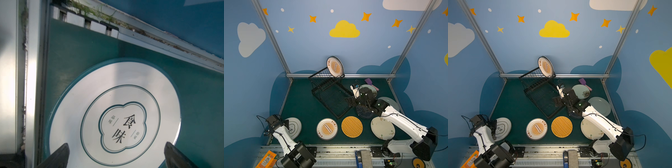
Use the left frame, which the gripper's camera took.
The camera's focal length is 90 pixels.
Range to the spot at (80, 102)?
12.7 cm.
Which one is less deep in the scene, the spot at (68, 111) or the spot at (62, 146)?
The spot at (62, 146).
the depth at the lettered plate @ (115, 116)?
14.2 cm.
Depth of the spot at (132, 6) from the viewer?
15.0 cm.
